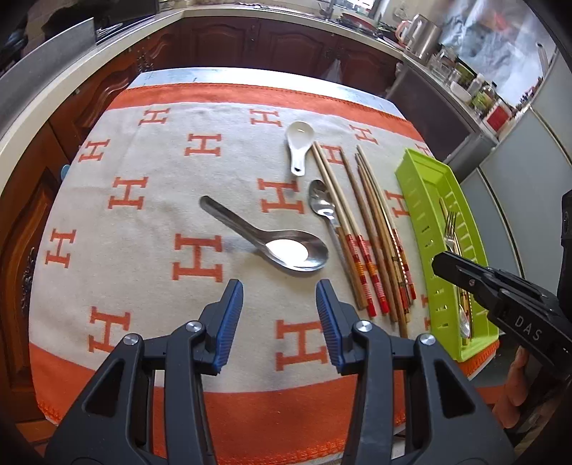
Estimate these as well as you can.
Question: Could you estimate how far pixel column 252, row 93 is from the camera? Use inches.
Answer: Roughly 13.3 inches

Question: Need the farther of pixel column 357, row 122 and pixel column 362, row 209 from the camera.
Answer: Pixel column 357, row 122

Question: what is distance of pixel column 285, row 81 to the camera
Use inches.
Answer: Roughly 15.7 inches

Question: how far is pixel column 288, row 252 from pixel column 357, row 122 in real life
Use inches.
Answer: Roughly 11.9 inches

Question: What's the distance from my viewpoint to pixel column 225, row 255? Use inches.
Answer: Roughly 7.6 inches

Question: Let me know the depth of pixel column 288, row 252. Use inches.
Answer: Roughly 8.0 inches

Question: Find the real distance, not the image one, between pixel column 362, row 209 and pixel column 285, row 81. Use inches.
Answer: Roughly 13.2 inches

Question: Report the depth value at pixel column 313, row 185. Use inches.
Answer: Roughly 9.6 inches

